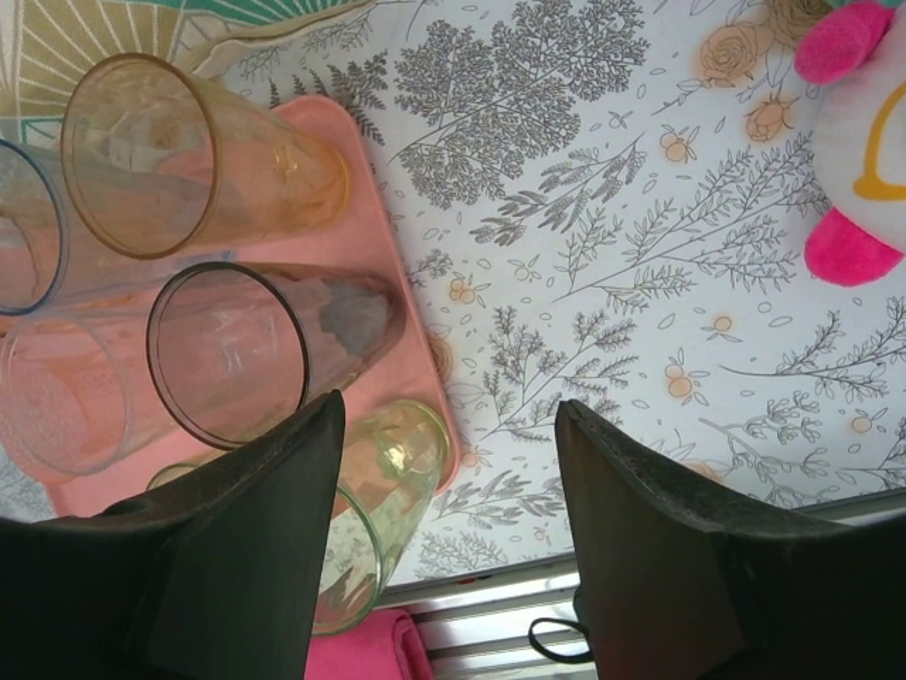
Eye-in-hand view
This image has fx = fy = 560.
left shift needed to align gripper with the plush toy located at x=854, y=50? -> no
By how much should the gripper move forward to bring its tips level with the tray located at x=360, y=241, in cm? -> 19.6cm
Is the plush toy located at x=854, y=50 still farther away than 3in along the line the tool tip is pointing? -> yes
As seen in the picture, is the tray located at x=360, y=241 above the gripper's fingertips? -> yes
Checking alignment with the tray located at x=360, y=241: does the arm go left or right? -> left
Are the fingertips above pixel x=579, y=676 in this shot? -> yes
